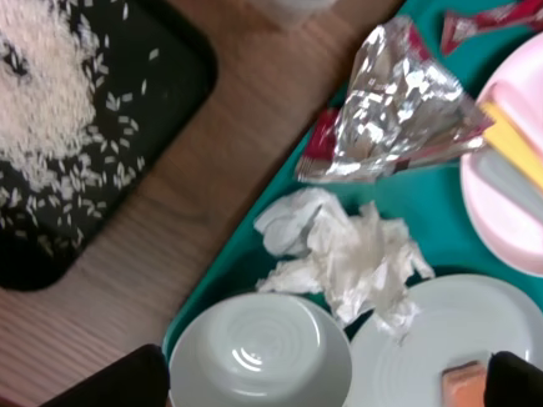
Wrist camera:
<question>A puck slides from the foil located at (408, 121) horizontally toward the right border of the image. Will it go over the image's central vertical line?</question>
<answer>No</answer>
<question>If only the foil can be moved, which way, left or right, should it go in the camera image to line up with the gripper?</question>
<answer>Left</answer>
